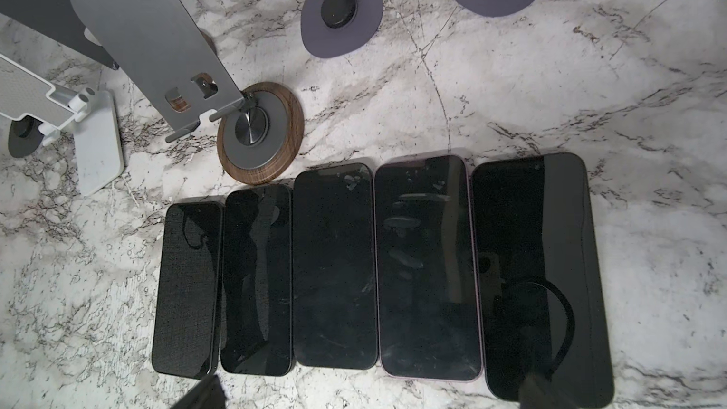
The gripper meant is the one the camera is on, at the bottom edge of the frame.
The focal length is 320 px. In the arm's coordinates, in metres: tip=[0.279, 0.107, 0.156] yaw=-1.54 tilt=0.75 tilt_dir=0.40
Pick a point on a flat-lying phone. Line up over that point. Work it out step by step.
Flat-lying phone: at (540, 285)
Spot straight below the gripper: (429, 334)
Offset right in the image ≈ 0.073 m
Offset up in the image ≈ 0.030 m
Image right, in the arm's axes = (cos(yaw), sin(yaw)) = (cos(-1.54), sin(-1.54)) = (0.031, -1.000)
Image up, in the arm's axes = (-sin(yaw), cos(yaw)) = (1.000, 0.031)
Move = offset right × image right + offset up × image up = 0.073 × (0.031, -1.000) + 0.030 × (1.000, 0.031) = (0.032, -0.072) m
New position = tip + move = (0.279, 0.107) + (0.032, -0.072) = (0.311, 0.035) m
Distance to move = √(0.032² + (-0.072)²) = 0.079 m
Lined up before the move (within 0.02 m)? 0.079 ≥ 0.02, so no
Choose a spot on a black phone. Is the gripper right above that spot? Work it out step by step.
Black phone: at (185, 348)
Spot straight below the gripper: (429, 334)
Offset right in the image ≈ -0.217 m
Offset up in the image ≈ -0.019 m
Image right, in the arm's axes = (cos(yaw), sin(yaw)) = (cos(-1.54), sin(-1.54)) = (0.031, -1.000)
Image up, in the arm's axes = (-sin(yaw), cos(yaw)) = (1.000, 0.031)
Move = offset right × image right + offset up × image up = -0.217 × (0.031, -1.000) + (-0.019) × (1.000, 0.031) = (-0.026, 0.216) m
New position = tip + move = (0.279, 0.107) + (-0.026, 0.216) = (0.253, 0.323) m
Distance to move = √((-0.026)² + 0.216²) = 0.218 m
Lined up (within 0.02 m)? 0.218 ≥ 0.02, so no
